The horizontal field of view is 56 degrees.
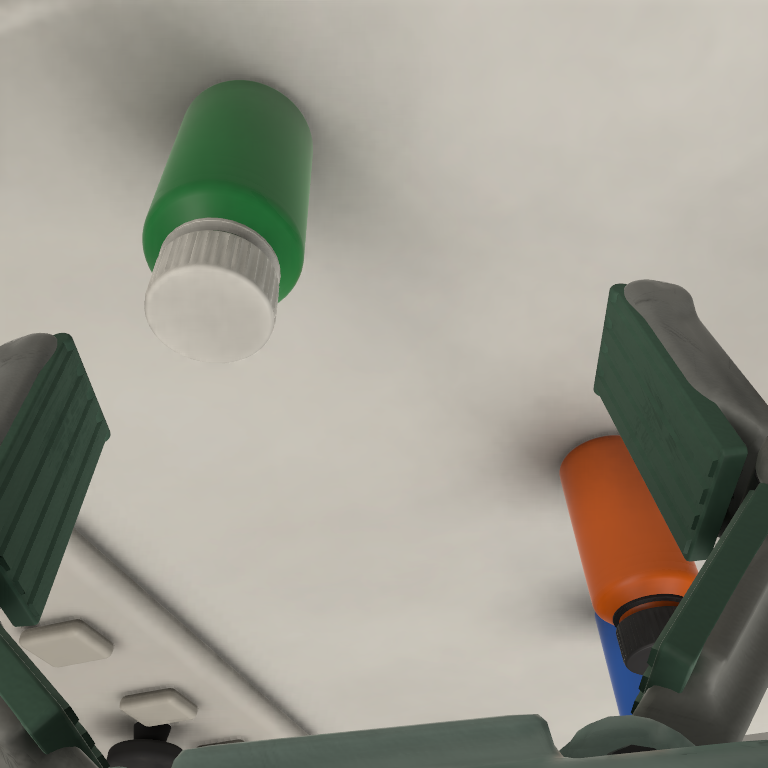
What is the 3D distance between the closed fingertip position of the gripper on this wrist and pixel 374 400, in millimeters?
172

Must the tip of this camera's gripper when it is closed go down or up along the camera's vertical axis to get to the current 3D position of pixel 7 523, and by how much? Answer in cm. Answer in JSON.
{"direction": "down", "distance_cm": 2.4}

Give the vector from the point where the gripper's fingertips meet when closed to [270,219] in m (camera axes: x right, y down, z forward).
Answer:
(-0.020, -0.034, 0.034)

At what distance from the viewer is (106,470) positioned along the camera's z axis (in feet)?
1.102

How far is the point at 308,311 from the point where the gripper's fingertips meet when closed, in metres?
0.140

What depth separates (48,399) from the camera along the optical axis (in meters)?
0.116

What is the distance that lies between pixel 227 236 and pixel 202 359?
0.098 feet

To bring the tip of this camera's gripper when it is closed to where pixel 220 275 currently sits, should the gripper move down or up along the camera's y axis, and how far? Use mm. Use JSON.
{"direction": "up", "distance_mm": 19}

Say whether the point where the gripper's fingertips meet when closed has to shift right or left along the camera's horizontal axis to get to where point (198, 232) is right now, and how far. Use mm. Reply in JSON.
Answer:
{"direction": "left", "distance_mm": 35}

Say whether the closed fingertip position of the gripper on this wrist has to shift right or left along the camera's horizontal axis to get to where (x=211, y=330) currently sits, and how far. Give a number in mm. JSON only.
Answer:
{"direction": "left", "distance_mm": 33}

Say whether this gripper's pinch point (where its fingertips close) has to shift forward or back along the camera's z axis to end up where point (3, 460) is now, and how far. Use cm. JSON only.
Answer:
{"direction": "back", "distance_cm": 3.4}

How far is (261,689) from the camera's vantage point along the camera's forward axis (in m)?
0.516

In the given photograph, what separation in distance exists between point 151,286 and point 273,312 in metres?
0.027

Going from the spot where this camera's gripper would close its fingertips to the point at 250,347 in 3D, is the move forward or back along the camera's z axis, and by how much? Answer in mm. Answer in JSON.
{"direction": "forward", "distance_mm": 33}

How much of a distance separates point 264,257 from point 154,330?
3.0 cm

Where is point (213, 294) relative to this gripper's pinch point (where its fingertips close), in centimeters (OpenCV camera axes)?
(-3.1, -1.5, 2.1)

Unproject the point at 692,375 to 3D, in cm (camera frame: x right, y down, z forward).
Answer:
(4.6, -0.1, 10.7)

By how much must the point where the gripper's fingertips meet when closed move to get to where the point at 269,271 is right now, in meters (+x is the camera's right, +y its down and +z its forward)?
(-0.020, -0.021, 0.029)

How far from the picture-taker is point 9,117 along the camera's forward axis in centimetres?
21.6

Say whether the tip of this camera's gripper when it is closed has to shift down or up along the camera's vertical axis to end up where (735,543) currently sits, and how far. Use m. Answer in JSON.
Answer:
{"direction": "down", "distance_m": 0.023}
